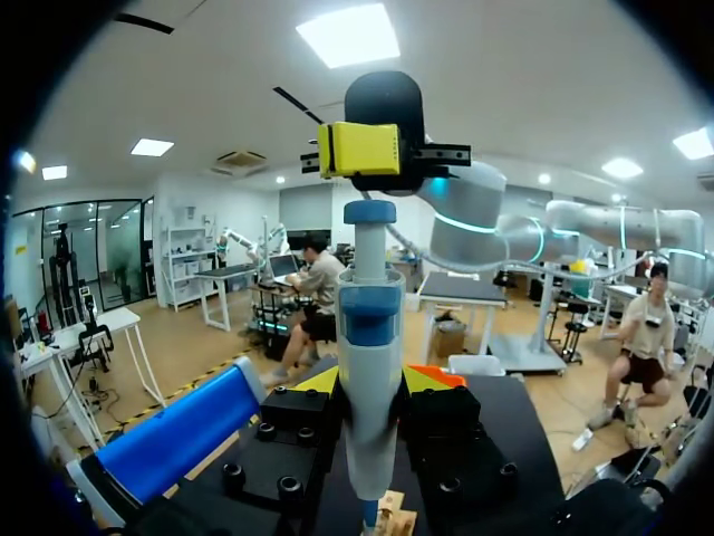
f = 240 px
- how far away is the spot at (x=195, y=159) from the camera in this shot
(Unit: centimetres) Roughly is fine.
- ~281 centimetres.
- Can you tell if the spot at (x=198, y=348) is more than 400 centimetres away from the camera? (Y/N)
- N.
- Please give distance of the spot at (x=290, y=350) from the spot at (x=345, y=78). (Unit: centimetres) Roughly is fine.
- ~238 centimetres.
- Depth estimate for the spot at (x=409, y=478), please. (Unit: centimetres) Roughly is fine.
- ~32 centimetres.
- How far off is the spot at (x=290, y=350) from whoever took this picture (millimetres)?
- ~1752 millimetres.
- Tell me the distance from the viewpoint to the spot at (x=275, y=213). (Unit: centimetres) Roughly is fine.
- ~596 centimetres.
